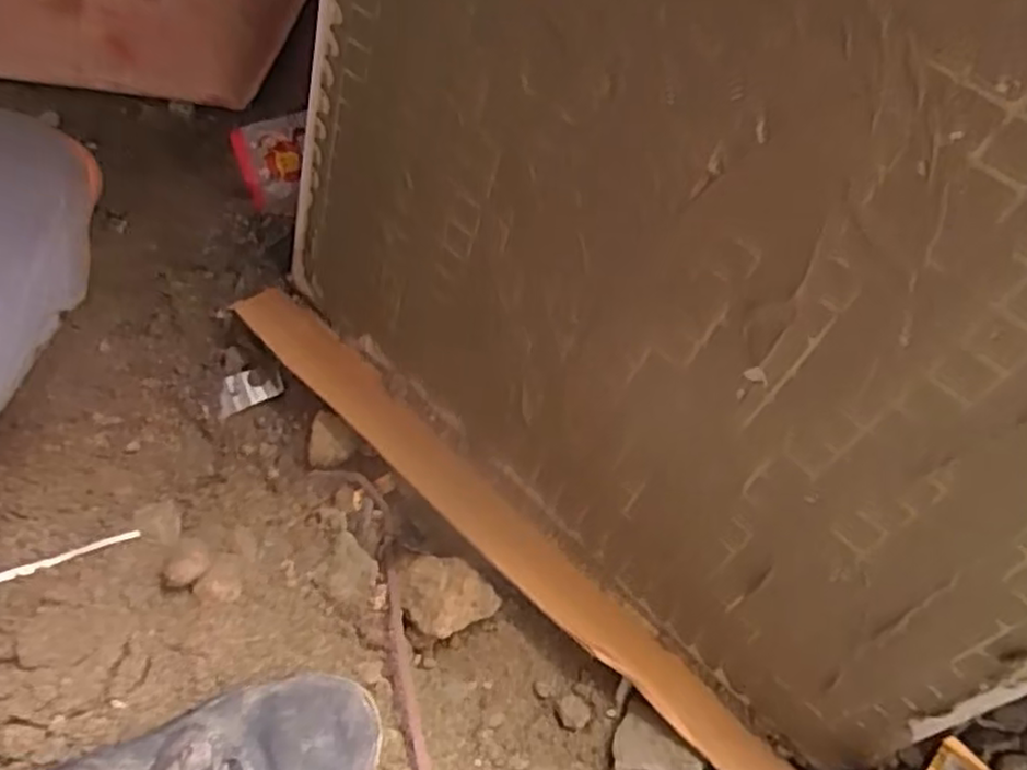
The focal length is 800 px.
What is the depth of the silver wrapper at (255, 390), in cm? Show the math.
Opposite edges: (218, 402), (281, 377)
Real size ≈ 6.3 cm
Apparent size = √((281 - 218)² + (402 - 377)²) = 68 px
Depth = focal length × real size / apparent size = 800 × 6.3 / 68 = 74.1 cm
